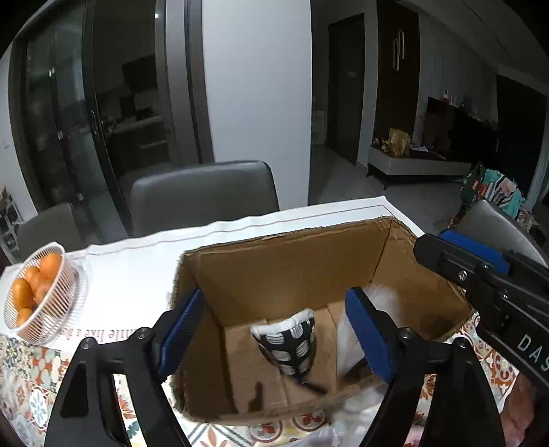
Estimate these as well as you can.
Does the spot at pixel (278, 219) appear deeper in the image than the spot at pixel (250, 286)?
yes
I'd like the distance from the camera to the spot at pixel (202, 255).
19.0 cm
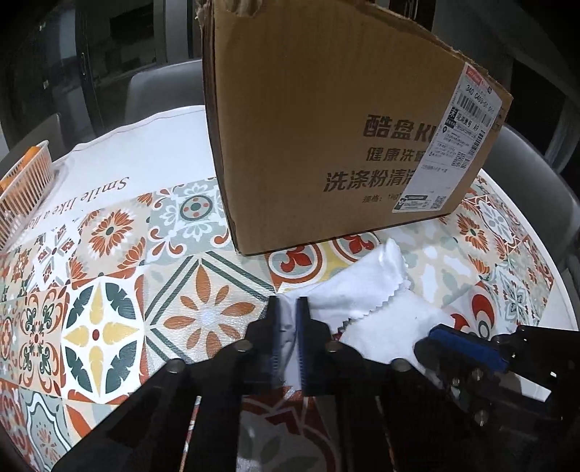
Does the spot at pixel (200, 71) appear deeper in the image than the spot at pixel (222, 363)?
yes
I'd like the distance from the camera to the spot at pixel (330, 243).
16.3 cm
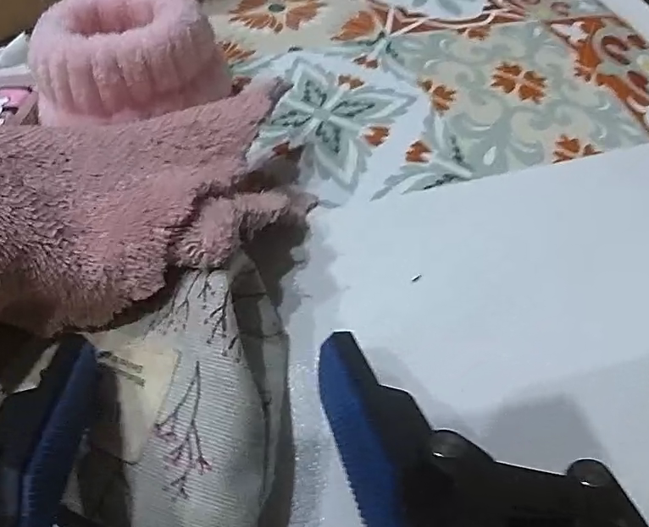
Does the spot at pixel (479, 268) appear deeper in the image than the spot at pixel (254, 368)?
yes
I'd like the distance from the camera to the spot at pixel (108, 227).
11.1 cm
